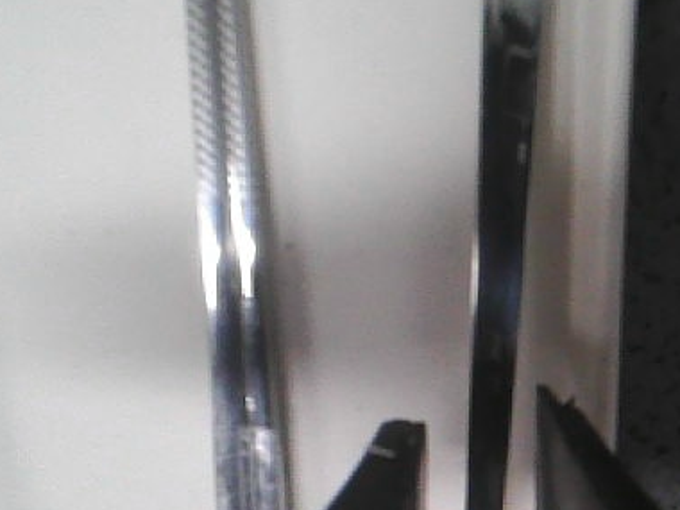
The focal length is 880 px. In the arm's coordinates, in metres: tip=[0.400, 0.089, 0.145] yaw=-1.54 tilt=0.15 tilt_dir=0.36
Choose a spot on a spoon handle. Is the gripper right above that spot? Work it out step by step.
Spoon handle: at (510, 156)
Going straight down, the gripper lands at: (496, 407)
Offset right in the image ≈ 0.003 m
Offset up in the image ≈ 0.040 m
Image right, in the arm's axes = (cos(yaw), sin(yaw)) = (cos(-1.54), sin(-1.54)) = (0.031, -1.000)
Image up, in the arm's axes = (-sin(yaw), cos(yaw)) = (1.000, 0.031)
Move = offset right · image right + offset up · image up = 0.003 · (0.031, -1.000) + 0.040 · (1.000, 0.031) = (0.040, -0.002) m
Target = tip + move = (0.400, 0.089) + (0.040, -0.002) = (0.440, 0.087) m
Length of the move = √(0.040² + (-0.002)²) = 0.040 m
Lined up (within 0.02 m)? 0.040 ≥ 0.02, so no
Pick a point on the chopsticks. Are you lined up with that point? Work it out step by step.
Chopsticks: at (233, 192)
Going straight down, the gripper lands at: (496, 407)
Offset right in the image ≈ -0.039 m
Offset up in the image ≈ 0.036 m
Image right, in the arm's axes = (cos(yaw), sin(yaw)) = (cos(-1.54), sin(-1.54)) = (0.031, -1.000)
Image up, in the arm's axes = (-sin(yaw), cos(yaw)) = (1.000, 0.031)
Move = offset right · image right + offset up · image up = -0.039 · (0.031, -1.000) + 0.036 · (1.000, 0.031) = (0.035, 0.040) m
Target = tip + move = (0.400, 0.089) + (0.035, 0.040) = (0.435, 0.129) m
Length of the move = √(0.035² + 0.040²) = 0.053 m
Lined up (within 0.02 m)? 0.053 ≥ 0.02, so no
